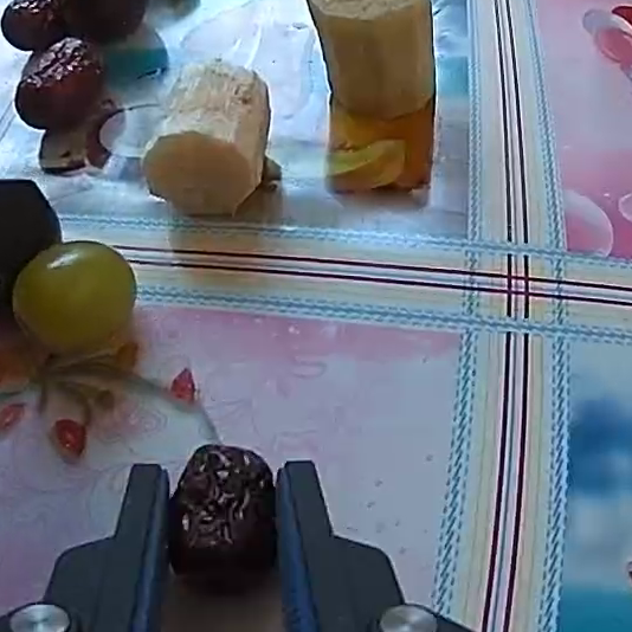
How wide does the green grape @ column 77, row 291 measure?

2.3 cm

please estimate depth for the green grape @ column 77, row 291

13.6 cm

